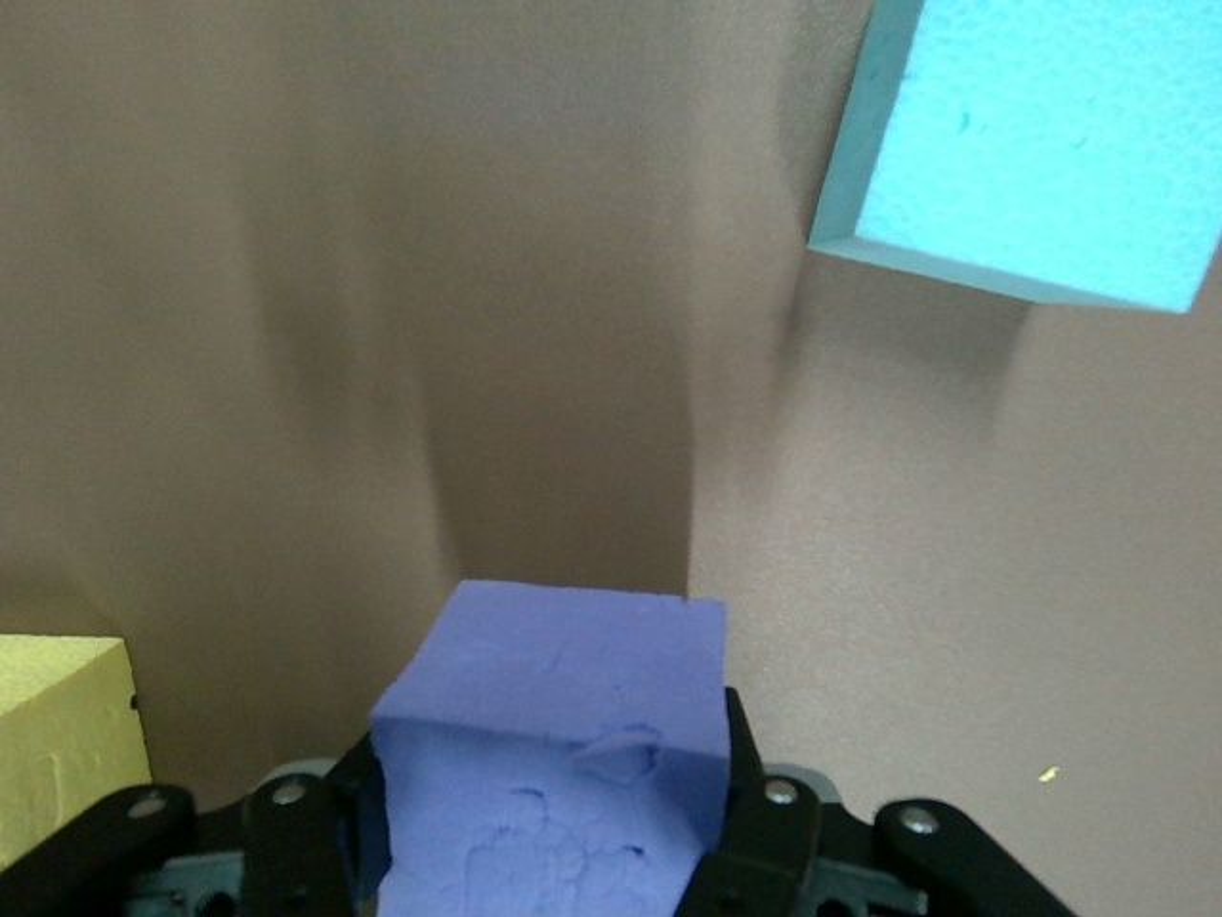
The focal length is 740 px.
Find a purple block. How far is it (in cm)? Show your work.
Pixel: (554, 734)
Edges: (377, 748), (728, 748)
Size in pixels = 728 - 377 = 351 px
True size ≈ 5.7 cm
Distance = focal length * true size / size in pixels = 740 * 5.7 / 351 = 12.0 cm
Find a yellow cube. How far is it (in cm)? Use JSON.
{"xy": [69, 721], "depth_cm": 21.9}
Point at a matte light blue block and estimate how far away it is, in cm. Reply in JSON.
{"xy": [1028, 153], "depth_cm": 12.3}
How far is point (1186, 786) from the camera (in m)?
0.211
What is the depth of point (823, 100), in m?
0.179
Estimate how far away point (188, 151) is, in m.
0.199
